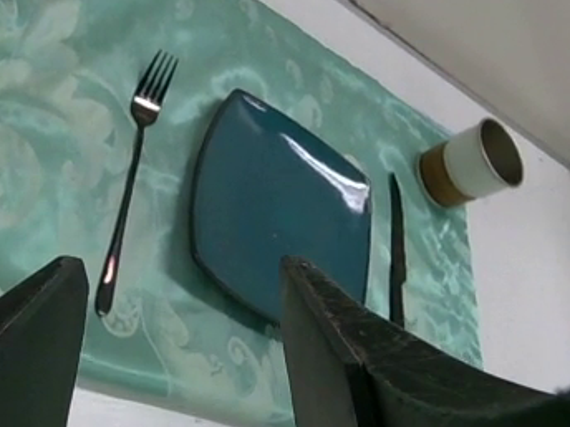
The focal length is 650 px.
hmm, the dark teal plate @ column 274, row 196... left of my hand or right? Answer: right
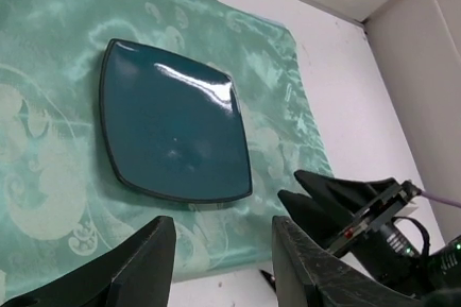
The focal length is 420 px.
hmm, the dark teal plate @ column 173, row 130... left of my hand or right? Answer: left
